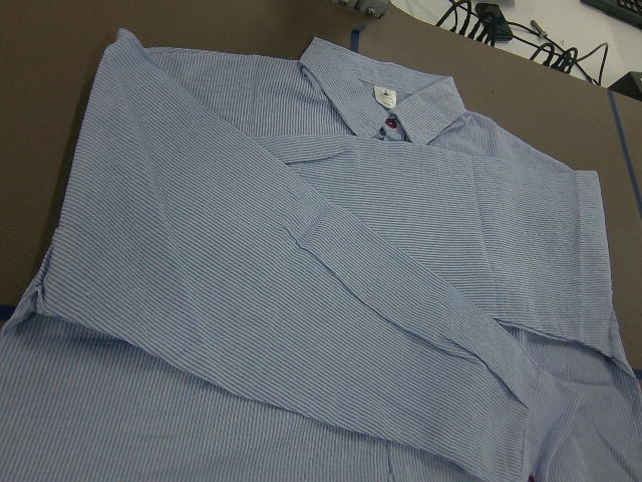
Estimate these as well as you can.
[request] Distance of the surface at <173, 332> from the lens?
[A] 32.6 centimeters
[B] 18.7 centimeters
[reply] A
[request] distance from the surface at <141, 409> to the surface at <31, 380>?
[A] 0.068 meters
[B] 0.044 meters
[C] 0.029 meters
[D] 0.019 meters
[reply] A
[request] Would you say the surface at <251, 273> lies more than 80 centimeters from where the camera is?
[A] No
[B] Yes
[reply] A
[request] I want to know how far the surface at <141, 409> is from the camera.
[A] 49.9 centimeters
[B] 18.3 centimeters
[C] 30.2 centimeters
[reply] C
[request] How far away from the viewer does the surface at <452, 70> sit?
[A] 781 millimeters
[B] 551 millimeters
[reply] B
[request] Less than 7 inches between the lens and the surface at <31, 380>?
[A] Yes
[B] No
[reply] B
